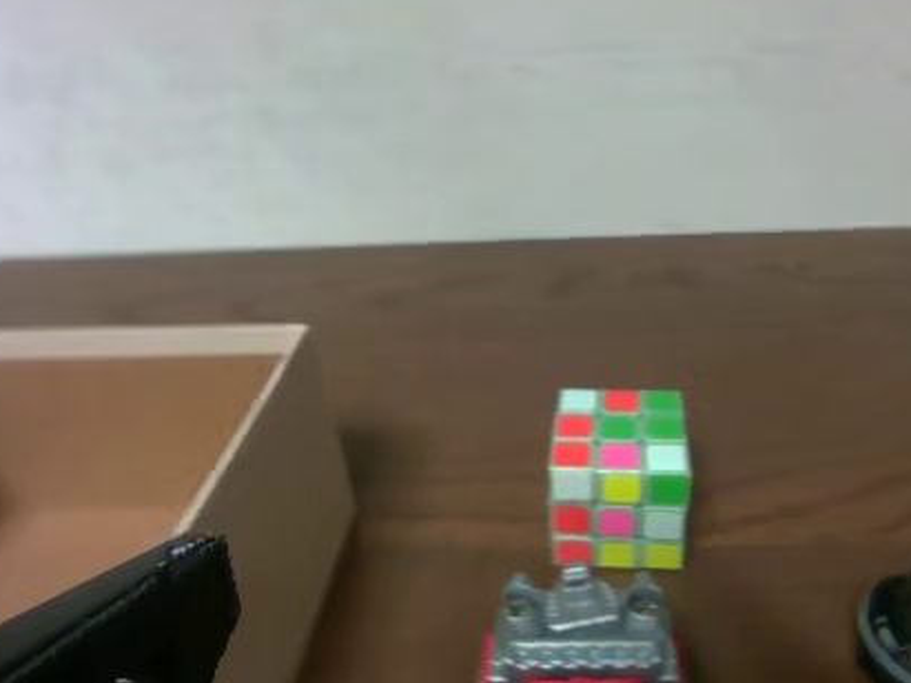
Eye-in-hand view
Should the hand be moved left or right to match up with the colour cube?

right

to point at the truck how must the gripper move in left right and up down
Use inches. Just the number. Positive means right and down.

[0.3, 3.8]

Along the tool's pointing axis, how far past the tip is the truck, in inches? Just the number.

3.0

